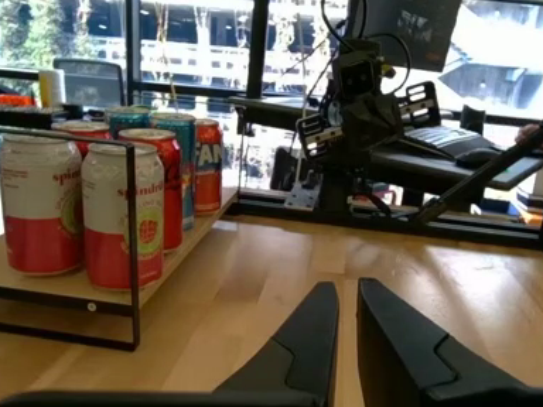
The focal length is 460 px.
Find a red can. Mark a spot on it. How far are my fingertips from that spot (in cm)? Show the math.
Where the fingertips would meet: at (336, 299), depth ≈ 11.0 cm
Red can: at (209, 137), depth ≈ 57.5 cm
Forward = object depth - fingertip depth = 57.5 - 11.0 = 46.5 cm
Right of the fingertips ≈ -11.6 cm
Down from the fingertips ≈ -12.2 cm
Distance = sqrt(forward^2 + right^2 + down^2) = sqrt(46.5^2 + (-11.6)^2 + (-12.2)^2) = 49.5 cm
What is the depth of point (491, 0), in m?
3.26
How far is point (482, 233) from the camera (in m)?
0.75
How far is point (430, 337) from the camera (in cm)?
7.4
